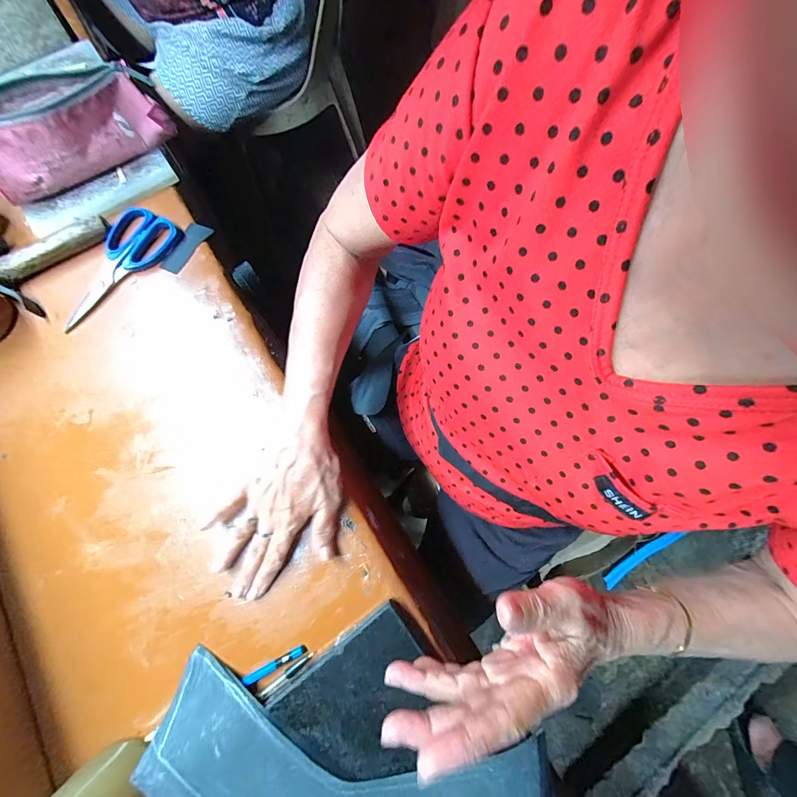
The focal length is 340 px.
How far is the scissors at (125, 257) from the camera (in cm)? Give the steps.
Opposite edges: (173, 223), (64, 332)
Physical span across the line of sight ≈ 18.4 cm
Span in pixels = √((173 − 64)² + (332 − 223)²) = 154 px
Distance = focal length × physical span / span in pixels = 340 × 18.4 / 154 = 40.6 cm
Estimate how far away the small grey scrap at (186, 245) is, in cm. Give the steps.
Opposite edges: (204, 226), (165, 270)
Physical span across the line of sight ≈ 7.4 cm
Span in pixels = √((204 − 165)² + (270 − 226)²) = 59 px
Distance = focal length × physical span / span in pixels = 340 × 7.4 / 59 = 42.6 cm
